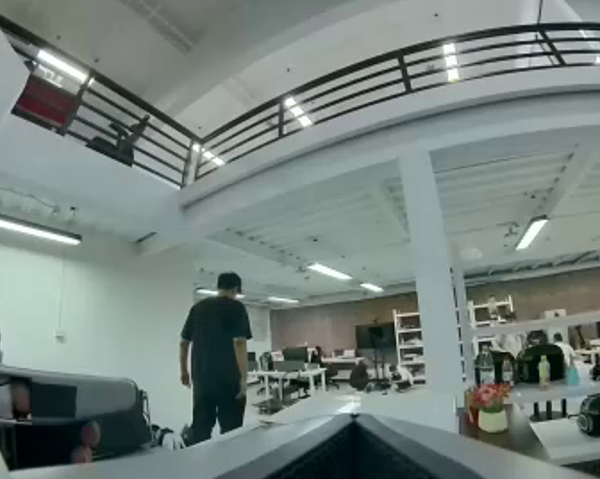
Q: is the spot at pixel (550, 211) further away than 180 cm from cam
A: Yes
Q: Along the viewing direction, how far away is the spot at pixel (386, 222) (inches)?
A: Maybe 126.2 in.
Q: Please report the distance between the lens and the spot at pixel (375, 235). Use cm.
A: About 359.9 cm.
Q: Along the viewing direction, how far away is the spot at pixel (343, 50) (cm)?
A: 436.2 cm, roughly.
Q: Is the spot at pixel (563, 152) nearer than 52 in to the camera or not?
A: No
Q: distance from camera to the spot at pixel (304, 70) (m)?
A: That's 4.830 m.
